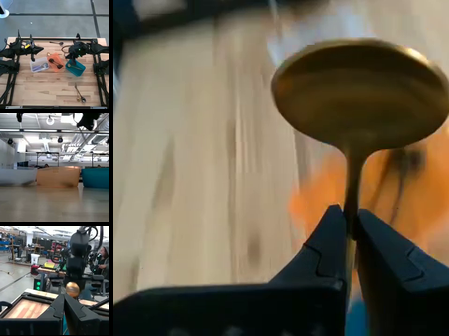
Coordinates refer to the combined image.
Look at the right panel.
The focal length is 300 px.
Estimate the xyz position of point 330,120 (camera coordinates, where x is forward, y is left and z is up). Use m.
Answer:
(0.094, -0.016, 0.015)

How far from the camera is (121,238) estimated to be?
1.459 feet

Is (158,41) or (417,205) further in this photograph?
(158,41)

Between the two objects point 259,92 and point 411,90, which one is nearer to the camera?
point 411,90

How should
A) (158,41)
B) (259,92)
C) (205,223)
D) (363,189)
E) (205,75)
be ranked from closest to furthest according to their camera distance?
1. (363,189)
2. (205,223)
3. (259,92)
4. (205,75)
5. (158,41)

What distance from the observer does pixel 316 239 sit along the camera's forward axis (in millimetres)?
77

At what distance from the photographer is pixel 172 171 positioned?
0.471m

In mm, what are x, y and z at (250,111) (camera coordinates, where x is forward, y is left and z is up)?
(478, 46, 87)

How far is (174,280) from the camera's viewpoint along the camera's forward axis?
393mm

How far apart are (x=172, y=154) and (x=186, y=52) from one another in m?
0.219

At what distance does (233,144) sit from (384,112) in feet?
1.257

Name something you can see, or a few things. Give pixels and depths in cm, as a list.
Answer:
- blurred orange bin (434, 188): 33.7 cm

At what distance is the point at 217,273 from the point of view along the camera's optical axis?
378mm

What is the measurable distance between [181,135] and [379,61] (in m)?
0.454

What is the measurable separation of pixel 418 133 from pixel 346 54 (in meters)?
0.034

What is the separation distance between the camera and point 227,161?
0.448 metres

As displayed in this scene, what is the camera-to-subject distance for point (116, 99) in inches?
23.08

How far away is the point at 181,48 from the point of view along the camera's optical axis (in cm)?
60.1
